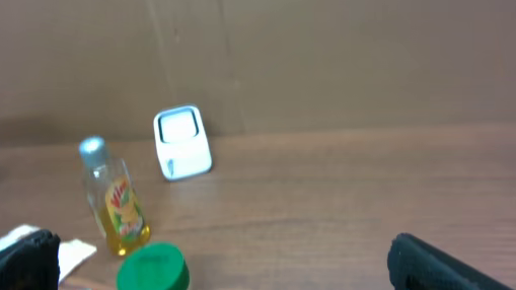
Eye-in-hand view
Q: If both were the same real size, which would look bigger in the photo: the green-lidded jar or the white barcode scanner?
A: The green-lidded jar.
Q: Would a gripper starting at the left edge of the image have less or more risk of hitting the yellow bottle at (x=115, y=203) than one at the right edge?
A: More.
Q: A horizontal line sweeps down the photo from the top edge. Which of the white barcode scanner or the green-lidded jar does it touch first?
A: The white barcode scanner.
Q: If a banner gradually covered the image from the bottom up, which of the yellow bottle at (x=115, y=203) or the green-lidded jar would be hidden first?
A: The green-lidded jar.
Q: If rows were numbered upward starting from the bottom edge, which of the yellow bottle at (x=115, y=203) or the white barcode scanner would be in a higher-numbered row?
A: The white barcode scanner.
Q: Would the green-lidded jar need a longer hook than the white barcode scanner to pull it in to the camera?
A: No.
